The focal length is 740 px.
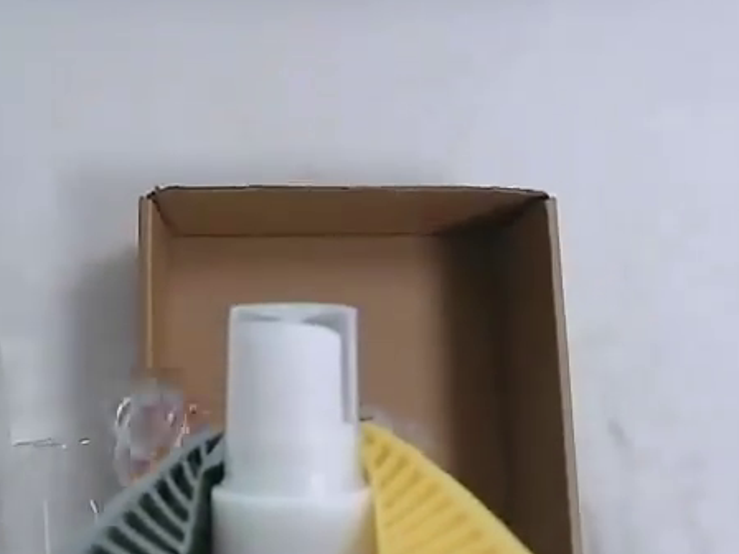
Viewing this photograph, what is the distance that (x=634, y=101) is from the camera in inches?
14.07

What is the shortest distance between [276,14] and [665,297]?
0.699ft

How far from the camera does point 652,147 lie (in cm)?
35.5

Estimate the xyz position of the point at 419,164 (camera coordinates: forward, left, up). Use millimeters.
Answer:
(332, -22, 49)

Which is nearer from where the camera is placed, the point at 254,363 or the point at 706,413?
the point at 254,363

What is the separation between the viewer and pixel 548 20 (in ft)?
1.170

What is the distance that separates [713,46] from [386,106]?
16.1 cm

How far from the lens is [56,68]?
1.011ft

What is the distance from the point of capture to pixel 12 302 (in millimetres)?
287

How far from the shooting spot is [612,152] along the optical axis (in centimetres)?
35.1

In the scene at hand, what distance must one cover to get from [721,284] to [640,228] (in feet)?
0.146

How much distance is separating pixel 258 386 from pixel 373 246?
0.705 ft

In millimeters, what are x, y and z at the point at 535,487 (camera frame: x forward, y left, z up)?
(295, -65, -83)

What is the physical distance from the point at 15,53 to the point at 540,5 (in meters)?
0.232

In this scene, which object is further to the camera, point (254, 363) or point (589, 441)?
point (589, 441)

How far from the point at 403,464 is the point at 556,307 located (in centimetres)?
18.0

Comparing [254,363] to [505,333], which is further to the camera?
[505,333]

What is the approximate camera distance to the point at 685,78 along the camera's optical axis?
365mm

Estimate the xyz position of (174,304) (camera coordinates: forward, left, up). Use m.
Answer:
(0.302, 0.080, -0.011)

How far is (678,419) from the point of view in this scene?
33.3cm

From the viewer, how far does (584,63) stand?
0.356 m
